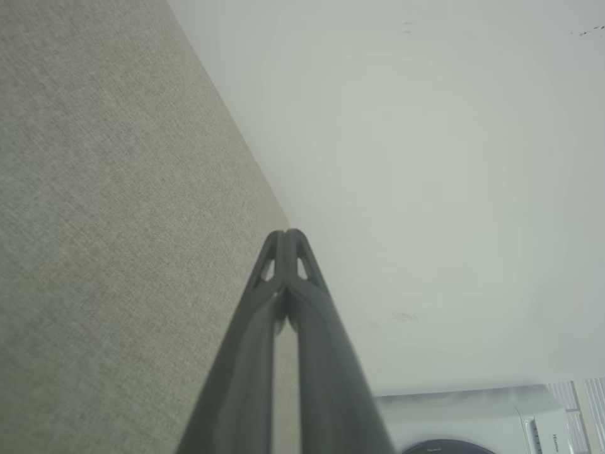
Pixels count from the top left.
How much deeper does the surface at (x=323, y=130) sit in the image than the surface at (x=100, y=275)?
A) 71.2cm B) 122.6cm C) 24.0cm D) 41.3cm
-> D) 41.3cm
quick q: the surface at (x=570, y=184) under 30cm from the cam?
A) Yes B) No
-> B) No
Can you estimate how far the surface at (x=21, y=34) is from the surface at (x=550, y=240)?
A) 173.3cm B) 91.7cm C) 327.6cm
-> B) 91.7cm
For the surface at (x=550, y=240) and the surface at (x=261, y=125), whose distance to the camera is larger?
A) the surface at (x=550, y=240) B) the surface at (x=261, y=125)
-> A) the surface at (x=550, y=240)
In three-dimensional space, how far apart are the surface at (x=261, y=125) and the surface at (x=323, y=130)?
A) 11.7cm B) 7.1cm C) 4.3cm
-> A) 11.7cm
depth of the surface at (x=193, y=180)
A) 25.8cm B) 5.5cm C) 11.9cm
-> A) 25.8cm
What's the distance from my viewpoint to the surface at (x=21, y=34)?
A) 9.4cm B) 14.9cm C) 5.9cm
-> B) 14.9cm
